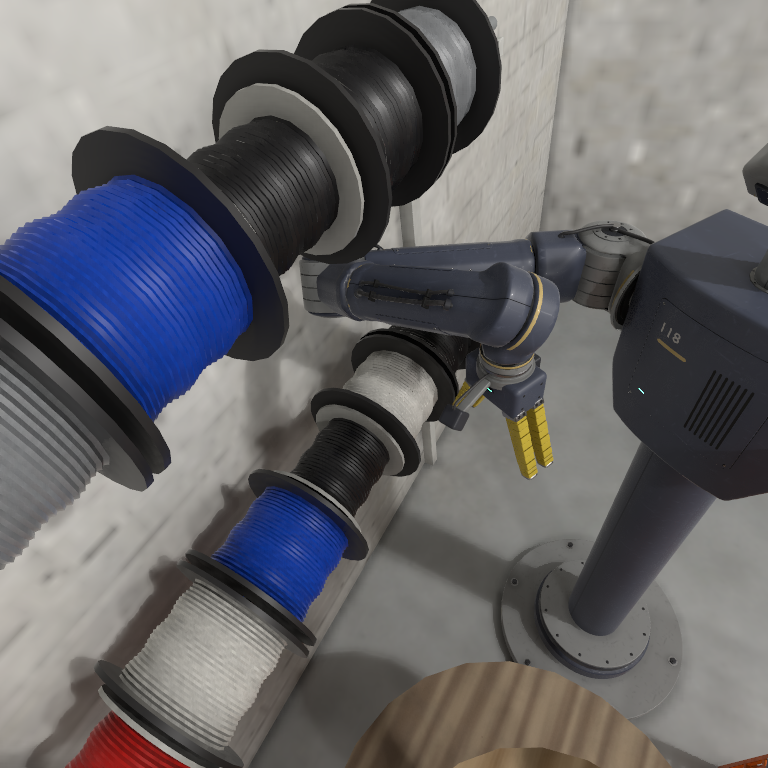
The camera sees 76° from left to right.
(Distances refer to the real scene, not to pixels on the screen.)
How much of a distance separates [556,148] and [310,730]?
2533mm

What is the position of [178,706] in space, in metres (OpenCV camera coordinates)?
(-0.261, 0.410, 0.627)

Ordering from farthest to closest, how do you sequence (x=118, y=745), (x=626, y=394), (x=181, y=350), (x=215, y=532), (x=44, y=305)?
(x=215, y=532) → (x=626, y=394) → (x=118, y=745) → (x=181, y=350) → (x=44, y=305)

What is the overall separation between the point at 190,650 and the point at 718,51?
244.8 cm

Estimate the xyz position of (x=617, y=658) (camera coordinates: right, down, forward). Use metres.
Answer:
(0.669, 0.787, 1.413)

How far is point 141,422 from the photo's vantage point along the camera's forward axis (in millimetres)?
344

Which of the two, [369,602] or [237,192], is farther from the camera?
[369,602]

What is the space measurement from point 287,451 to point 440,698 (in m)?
0.62

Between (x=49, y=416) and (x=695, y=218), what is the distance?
2622 mm

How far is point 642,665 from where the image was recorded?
4.837 feet

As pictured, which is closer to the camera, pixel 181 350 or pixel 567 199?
pixel 181 350

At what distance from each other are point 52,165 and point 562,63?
2.19 metres

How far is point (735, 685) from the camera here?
1453mm

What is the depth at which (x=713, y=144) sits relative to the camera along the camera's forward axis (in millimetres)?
2007

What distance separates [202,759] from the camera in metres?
0.66

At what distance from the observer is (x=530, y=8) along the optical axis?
1.60 m

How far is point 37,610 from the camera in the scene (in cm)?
68.7

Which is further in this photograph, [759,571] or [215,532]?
[759,571]

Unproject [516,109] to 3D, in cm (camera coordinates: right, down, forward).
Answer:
(47.6, -98.6, 177.1)

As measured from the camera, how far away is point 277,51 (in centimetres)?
49.2

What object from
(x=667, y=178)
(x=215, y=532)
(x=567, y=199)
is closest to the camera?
(x=215, y=532)

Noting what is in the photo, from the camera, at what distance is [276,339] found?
0.49 meters

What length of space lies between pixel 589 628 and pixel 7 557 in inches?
59.68
